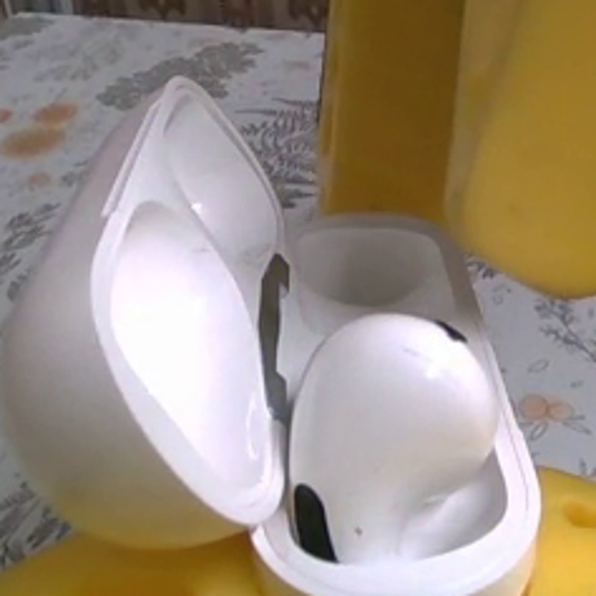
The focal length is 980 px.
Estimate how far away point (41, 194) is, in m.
0.539
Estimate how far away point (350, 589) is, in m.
0.062
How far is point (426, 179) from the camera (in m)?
0.162
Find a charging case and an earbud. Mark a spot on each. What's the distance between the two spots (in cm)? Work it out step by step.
Charging case: at (139, 423), depth ≈ 5.6 cm
Earbud: at (396, 406), depth ≈ 6.7 cm
Offset in the image plane ≈ 1.5 cm
Depth offset = 6.7 - 5.6 = 1.1 cm
Straight-line distance = √(offset in the image plane² + depth offset²) = √(1.5² + 1.1²) = 1.9 cm
